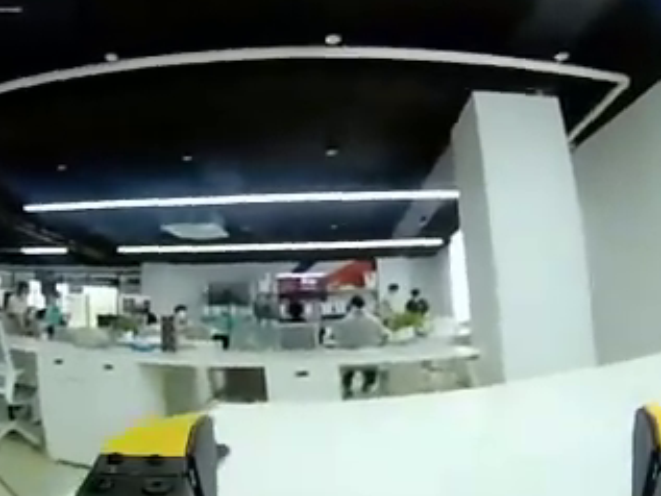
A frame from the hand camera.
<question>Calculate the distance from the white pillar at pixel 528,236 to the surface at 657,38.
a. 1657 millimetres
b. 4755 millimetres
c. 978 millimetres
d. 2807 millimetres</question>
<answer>a</answer>
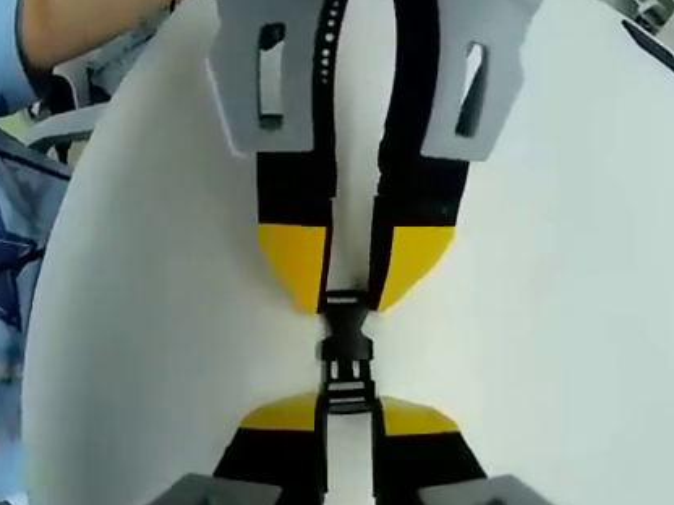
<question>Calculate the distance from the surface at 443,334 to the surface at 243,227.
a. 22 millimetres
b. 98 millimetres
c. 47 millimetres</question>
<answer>b</answer>
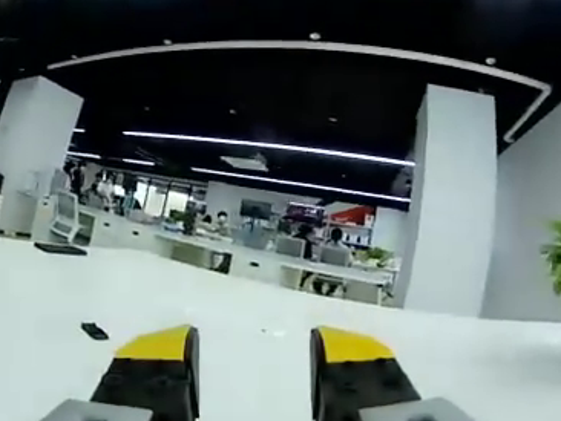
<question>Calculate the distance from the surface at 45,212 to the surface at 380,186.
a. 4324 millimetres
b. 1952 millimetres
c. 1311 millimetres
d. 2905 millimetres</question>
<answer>a</answer>
